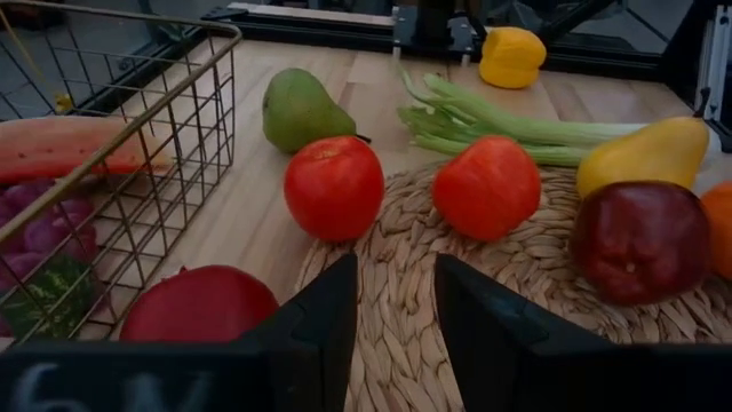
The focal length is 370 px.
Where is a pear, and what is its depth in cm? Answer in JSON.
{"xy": [303, 118], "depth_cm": 33.9}
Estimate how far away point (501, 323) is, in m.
0.066
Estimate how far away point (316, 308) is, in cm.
7.0
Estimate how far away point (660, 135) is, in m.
0.270
